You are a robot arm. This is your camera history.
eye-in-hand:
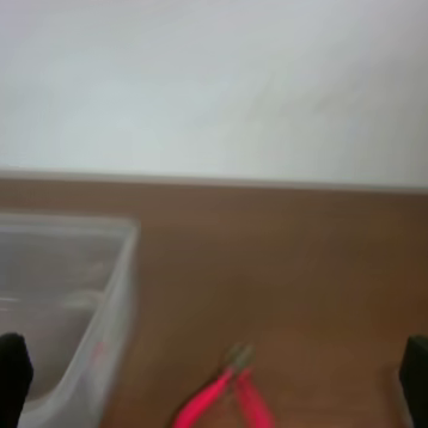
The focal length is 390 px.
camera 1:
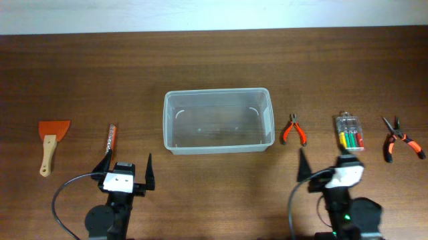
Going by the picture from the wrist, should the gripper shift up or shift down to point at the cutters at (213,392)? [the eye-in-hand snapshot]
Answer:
Down.
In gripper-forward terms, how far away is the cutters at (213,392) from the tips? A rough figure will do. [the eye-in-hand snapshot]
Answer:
About 16 cm.
